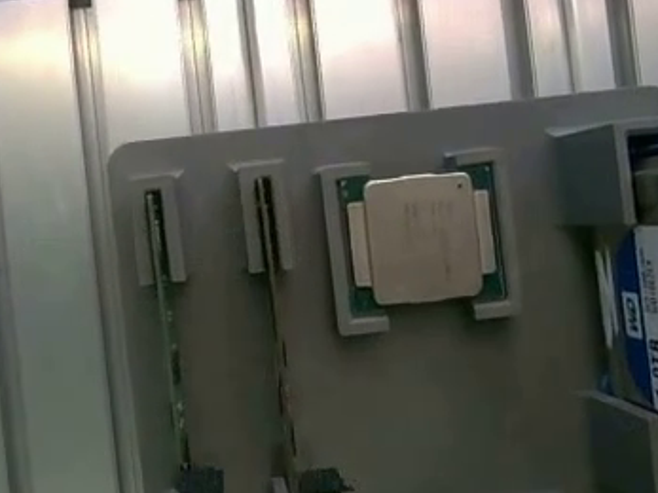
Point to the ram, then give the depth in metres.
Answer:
[277, 321], 0.246 metres

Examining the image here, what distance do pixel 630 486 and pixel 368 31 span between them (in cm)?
18.0

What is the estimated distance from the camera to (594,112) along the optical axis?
0.286 m

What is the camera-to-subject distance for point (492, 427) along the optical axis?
11.03 inches

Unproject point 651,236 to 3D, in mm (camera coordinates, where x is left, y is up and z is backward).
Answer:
(-98, 4, -244)

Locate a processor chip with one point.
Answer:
(425, 236)

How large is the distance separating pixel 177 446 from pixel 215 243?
7.0 centimetres

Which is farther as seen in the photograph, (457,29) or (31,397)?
(457,29)

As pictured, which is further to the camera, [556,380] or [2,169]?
[556,380]

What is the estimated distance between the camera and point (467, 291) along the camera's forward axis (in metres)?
0.264

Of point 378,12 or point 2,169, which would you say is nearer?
point 2,169

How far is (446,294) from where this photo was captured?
0.263m

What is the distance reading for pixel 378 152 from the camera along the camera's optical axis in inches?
10.69

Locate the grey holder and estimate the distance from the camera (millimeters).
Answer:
[473, 414], 279 millimeters

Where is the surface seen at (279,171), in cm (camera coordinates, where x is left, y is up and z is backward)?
(1.6, 2.4, -24.3)

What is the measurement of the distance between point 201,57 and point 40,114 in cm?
6.3

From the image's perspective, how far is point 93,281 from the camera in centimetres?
26.2

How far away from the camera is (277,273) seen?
265 mm

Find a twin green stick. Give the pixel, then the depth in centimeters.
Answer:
(171, 357), 24.7 centimeters

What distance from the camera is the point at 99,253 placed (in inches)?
10.37

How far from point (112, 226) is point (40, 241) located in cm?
2.7
